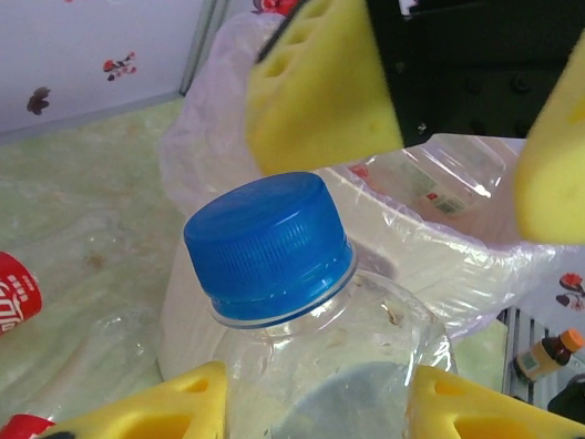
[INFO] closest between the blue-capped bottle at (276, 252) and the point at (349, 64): blue-capped bottle at (276, 252)
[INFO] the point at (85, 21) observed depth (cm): 59.2
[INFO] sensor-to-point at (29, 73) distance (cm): 56.7
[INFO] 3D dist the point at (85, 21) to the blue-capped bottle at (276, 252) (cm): 64.4
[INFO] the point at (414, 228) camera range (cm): 20.3
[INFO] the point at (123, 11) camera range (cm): 63.3
